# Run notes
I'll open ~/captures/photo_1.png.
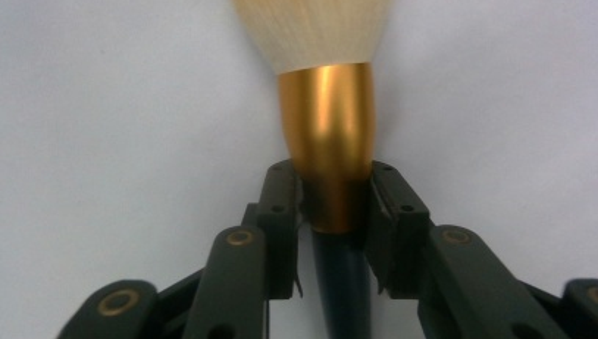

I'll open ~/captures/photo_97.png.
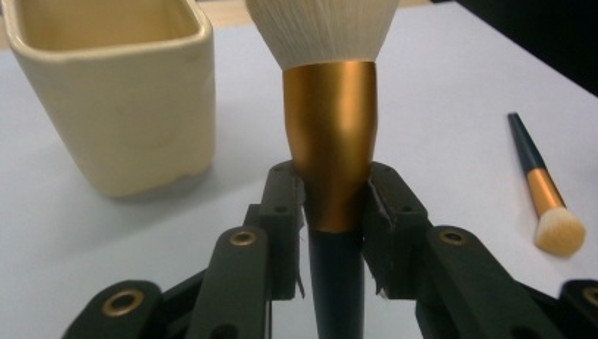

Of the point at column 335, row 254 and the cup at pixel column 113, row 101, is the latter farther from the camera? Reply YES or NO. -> YES
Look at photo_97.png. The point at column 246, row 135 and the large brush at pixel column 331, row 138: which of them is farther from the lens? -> The point at column 246, row 135
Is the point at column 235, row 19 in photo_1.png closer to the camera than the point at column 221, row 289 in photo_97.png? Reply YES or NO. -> NO
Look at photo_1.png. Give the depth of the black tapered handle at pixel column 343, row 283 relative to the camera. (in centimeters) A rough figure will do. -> 9 centimeters
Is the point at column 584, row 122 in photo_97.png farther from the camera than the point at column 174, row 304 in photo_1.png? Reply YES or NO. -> YES
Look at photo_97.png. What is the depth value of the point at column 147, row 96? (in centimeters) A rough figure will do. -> 16 centimeters
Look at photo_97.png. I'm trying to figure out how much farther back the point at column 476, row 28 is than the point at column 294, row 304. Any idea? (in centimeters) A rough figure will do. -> 29 centimeters
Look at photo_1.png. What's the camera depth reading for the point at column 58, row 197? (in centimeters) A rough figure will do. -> 11 centimeters
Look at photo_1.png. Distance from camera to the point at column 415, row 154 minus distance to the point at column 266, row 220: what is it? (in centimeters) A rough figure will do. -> 4 centimeters
